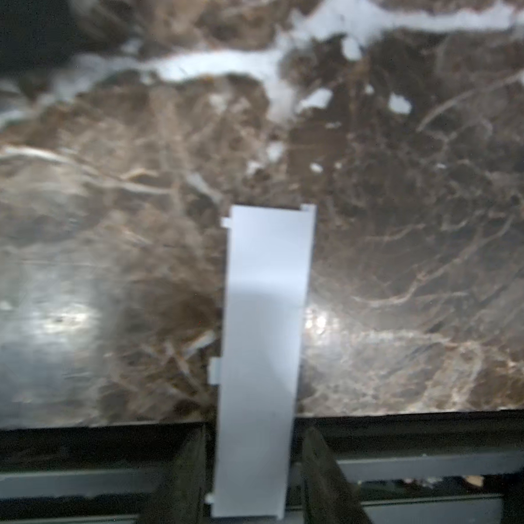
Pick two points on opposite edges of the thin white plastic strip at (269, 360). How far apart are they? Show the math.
Real size ≈ 2.4 cm
Opposite edges: (221, 359), (299, 362)
Size in the image = √((299 - 221)² + (362 - 359)²) = 78 px
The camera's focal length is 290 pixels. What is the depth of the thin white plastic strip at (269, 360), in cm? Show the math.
Depth = focal length · real size / size in the image = 290 · 2.4 / 78 = 8.9 cm
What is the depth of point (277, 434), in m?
0.10
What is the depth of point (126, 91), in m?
0.08
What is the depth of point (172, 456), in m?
0.10
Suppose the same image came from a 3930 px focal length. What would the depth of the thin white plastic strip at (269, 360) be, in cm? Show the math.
Depth = focal length · real size / size in the image = 3930 · 2.4 / 78 = 120.9 cm
